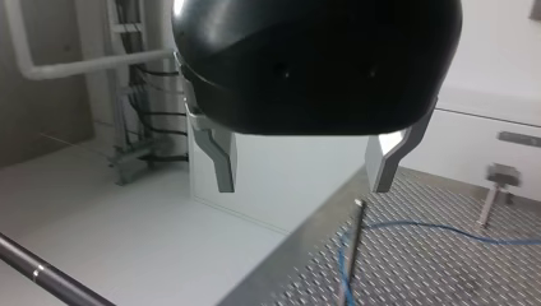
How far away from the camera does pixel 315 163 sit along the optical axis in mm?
1519

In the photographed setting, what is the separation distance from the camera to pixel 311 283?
50.3 centimetres

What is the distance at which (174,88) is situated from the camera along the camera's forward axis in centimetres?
204.3

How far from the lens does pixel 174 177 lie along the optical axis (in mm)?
2168

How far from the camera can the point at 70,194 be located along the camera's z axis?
198.0 cm

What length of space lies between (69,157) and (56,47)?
65.4cm

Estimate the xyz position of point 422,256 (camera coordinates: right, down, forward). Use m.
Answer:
(0.216, 0.134, 0.567)

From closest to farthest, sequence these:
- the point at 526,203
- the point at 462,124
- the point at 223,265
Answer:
the point at 526,203, the point at 462,124, the point at 223,265

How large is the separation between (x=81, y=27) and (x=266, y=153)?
1.575 m

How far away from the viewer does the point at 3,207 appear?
1842 mm

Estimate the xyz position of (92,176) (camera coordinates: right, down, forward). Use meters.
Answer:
(-1.012, 0.064, 2.159)

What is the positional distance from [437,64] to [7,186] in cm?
241.1

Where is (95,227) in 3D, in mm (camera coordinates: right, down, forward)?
(-798, 277, 1726)

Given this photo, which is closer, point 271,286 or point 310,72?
point 310,72

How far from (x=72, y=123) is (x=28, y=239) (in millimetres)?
1073

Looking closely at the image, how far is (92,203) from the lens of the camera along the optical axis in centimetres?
190.2

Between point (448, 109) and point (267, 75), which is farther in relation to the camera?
point (448, 109)

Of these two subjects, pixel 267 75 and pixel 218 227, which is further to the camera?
pixel 218 227

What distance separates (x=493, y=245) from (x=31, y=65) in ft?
5.454

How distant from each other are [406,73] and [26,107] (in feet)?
8.619

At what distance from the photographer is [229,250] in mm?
1607

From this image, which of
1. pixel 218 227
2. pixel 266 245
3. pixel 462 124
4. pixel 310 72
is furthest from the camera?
pixel 218 227

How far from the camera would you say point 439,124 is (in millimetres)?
1219
